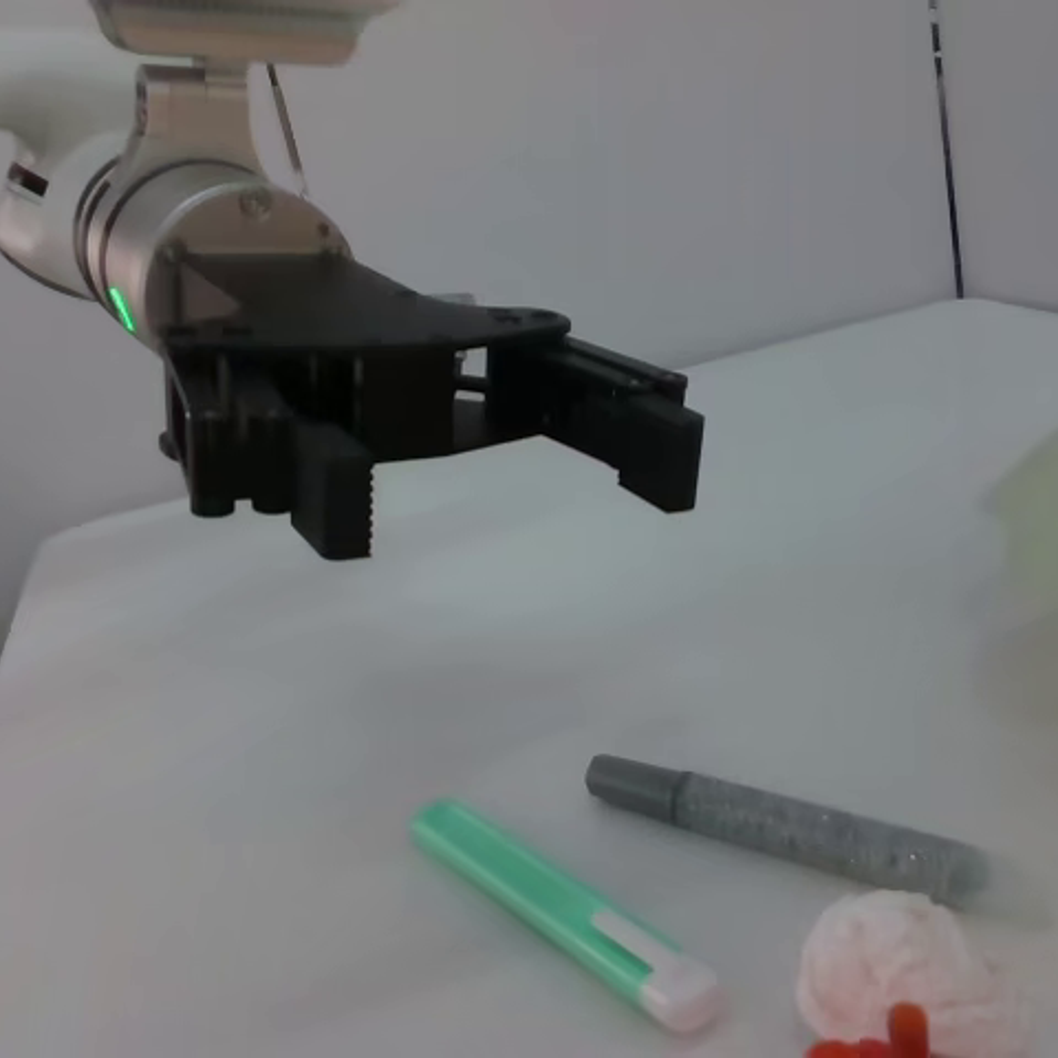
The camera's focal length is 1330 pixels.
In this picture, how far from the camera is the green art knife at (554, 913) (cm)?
~31.8 cm
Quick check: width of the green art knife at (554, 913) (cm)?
~1.5 cm
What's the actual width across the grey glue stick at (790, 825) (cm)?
~1.5 cm
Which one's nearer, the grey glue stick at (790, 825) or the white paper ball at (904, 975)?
the white paper ball
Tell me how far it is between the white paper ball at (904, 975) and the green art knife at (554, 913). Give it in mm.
~83 mm
